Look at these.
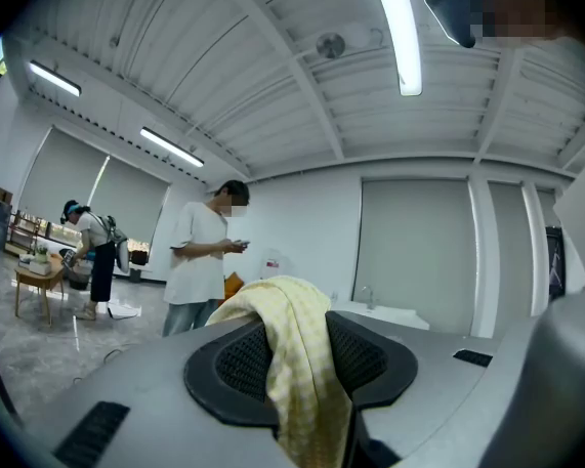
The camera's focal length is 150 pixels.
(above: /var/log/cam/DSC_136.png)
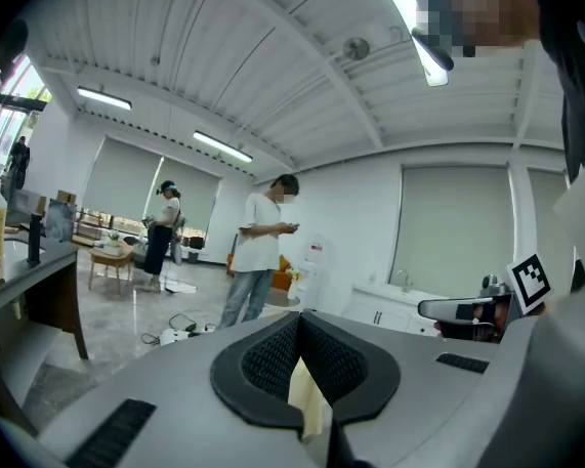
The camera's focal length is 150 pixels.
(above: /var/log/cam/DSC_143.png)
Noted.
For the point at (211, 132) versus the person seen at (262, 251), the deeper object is the point at (211, 132).
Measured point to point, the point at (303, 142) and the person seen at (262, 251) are 2.27 m apart.
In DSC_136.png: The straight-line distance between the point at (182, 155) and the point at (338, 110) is 2.37 m.
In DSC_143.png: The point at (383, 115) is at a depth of 1.51 m.
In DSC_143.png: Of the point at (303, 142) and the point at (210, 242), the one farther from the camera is the point at (210, 242).
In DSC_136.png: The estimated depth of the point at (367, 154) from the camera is 1.83 m.
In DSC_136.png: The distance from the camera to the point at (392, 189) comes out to 1.86 m.
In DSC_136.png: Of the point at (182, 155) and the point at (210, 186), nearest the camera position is the point at (182, 155).
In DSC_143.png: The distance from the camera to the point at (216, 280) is 2.94 m.
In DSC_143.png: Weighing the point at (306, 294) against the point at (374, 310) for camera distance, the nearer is the point at (374, 310).
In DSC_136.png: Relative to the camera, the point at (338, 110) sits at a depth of 1.46 m.
